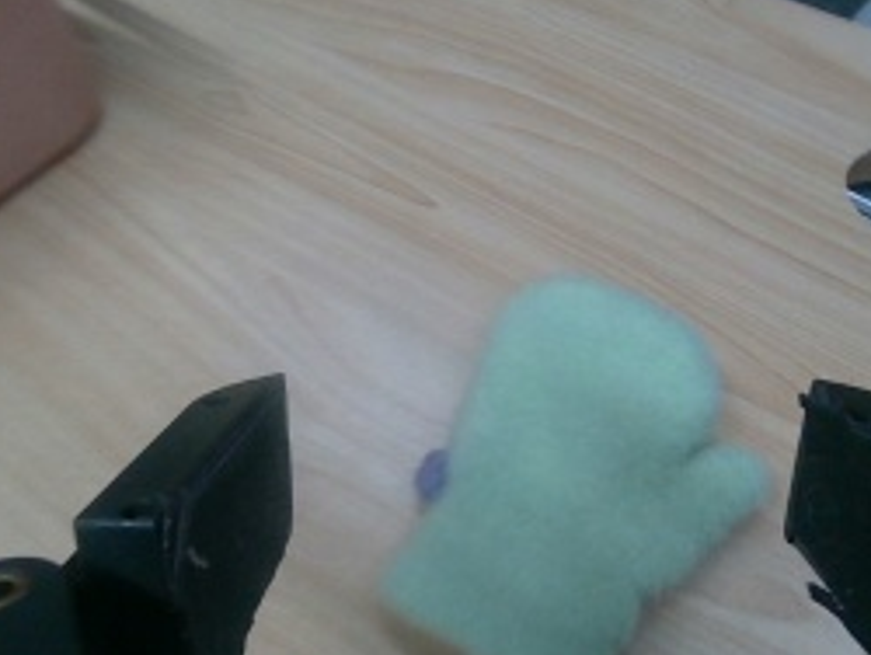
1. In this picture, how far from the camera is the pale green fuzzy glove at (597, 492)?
The camera is 19.4 cm from the pale green fuzzy glove at (597, 492).
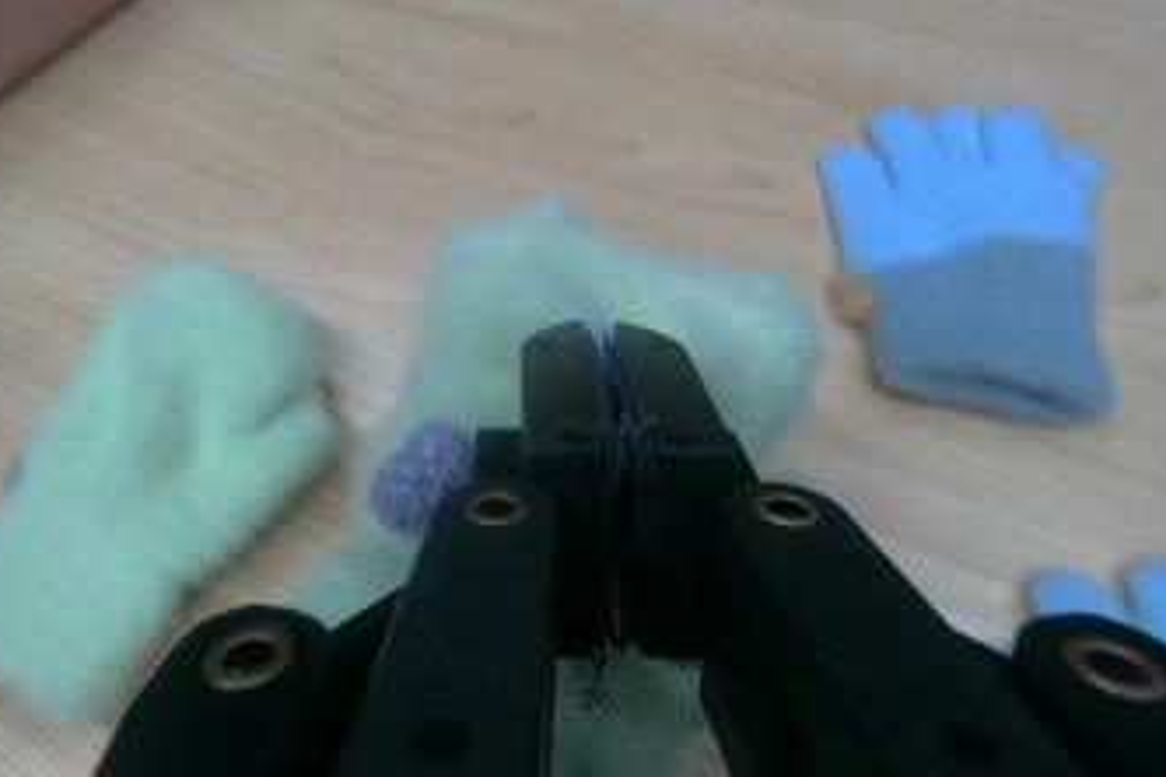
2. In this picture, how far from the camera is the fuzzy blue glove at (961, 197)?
The camera is 24.2 cm from the fuzzy blue glove at (961, 197).
